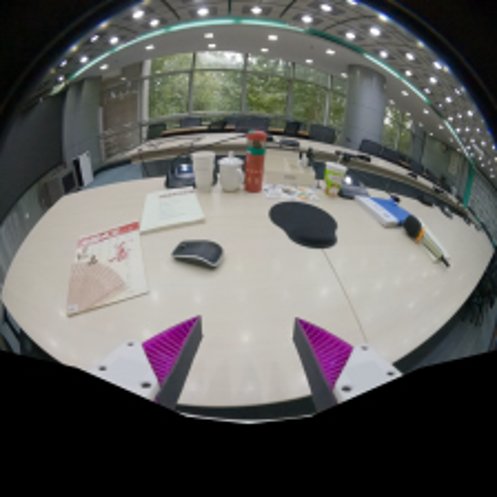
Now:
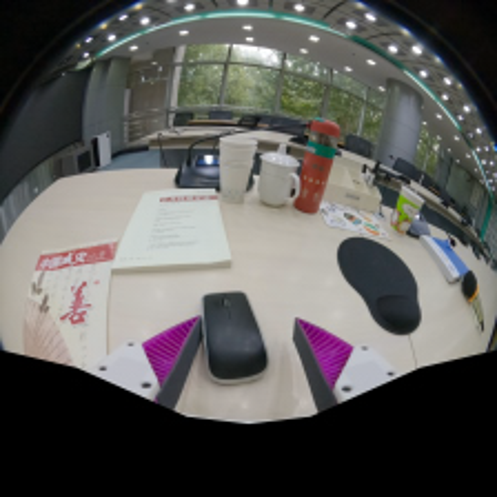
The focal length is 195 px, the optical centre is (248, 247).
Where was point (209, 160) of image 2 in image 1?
[186, 168]
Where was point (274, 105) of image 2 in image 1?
[241, 104]
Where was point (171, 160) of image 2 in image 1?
[153, 171]
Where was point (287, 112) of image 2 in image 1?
[256, 108]
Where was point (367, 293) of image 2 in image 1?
[286, 227]
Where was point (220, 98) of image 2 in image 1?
[189, 103]
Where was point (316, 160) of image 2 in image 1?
[253, 158]
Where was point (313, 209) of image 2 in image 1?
[257, 189]
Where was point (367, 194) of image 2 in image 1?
[301, 173]
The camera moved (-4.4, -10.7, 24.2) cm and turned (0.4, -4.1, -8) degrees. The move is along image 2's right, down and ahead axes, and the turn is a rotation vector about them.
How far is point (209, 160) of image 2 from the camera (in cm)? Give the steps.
In image 1: (186, 168)
Lens distortion: too large to triangulate
Depth by eye ≈ 52.2 cm
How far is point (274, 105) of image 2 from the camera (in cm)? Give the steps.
In image 1: (241, 104)
Lens distortion: too large to triangulate
Depth by eye ≈ 399.8 cm
